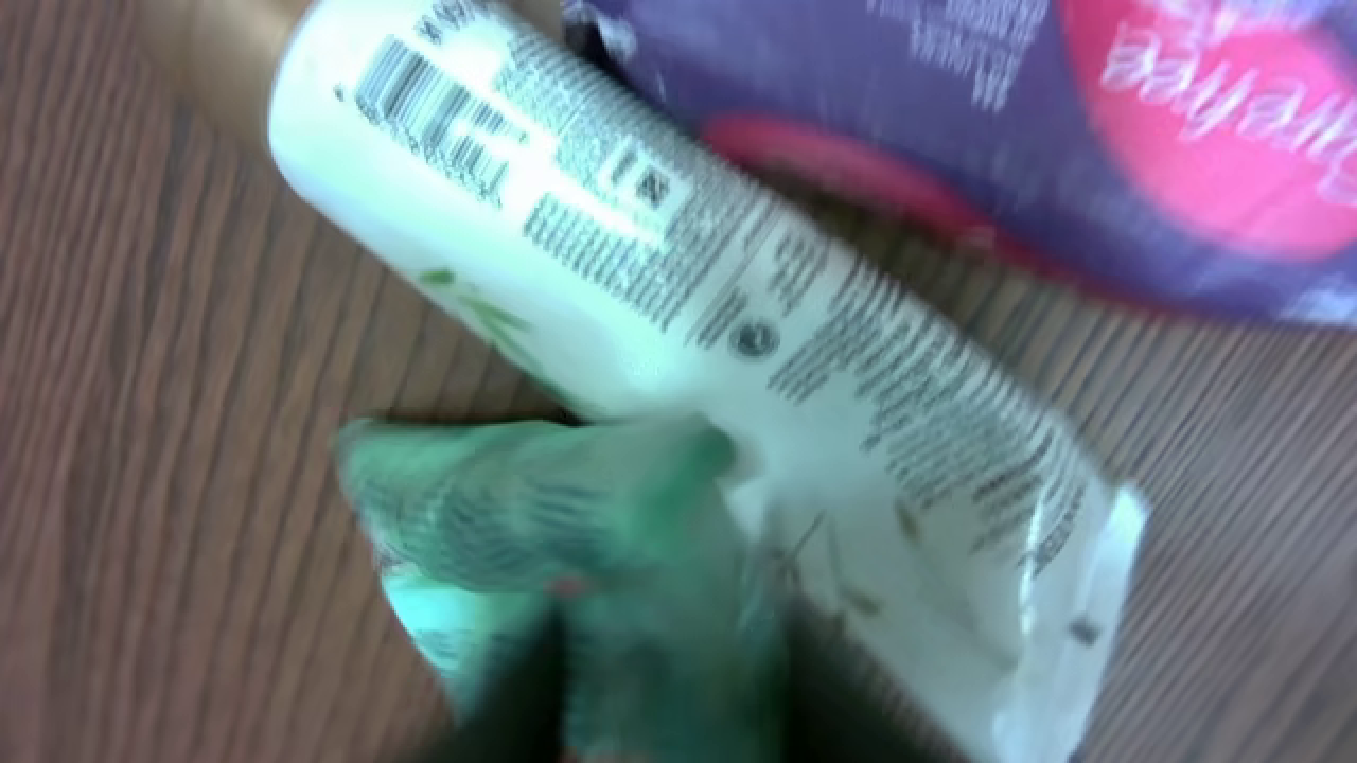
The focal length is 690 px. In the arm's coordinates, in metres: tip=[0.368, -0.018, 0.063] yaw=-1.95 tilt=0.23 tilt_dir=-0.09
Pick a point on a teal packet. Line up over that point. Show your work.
Teal packet: pixel (539, 520)
Going straight down, the gripper lands at: (670, 631)
Offset right in the picture ≈ -0.019 m
Offset up in the picture ≈ 0.013 m
Picture right, in the arm's axes = (cos(yaw), sin(yaw)) = (cos(-1.95), sin(-1.95)) = (-0.370, -0.929)
Picture up, in the arm's axes = (-sin(yaw), cos(yaw)) = (0.929, -0.370)
Move = offset right * picture right + offset up * picture up = -0.019 * (-0.370, -0.929) + 0.013 * (0.929, -0.370) = (0.019, 0.013) m
Target = tip + move = (0.368, -0.018) + (0.019, 0.013) = (0.387, -0.005) m
Length of the move = sqrt(0.019^2 + 0.013^2) = 0.023 m
Lined up before the move (within 0.02 m)? 0.023 >= 0.02, so no
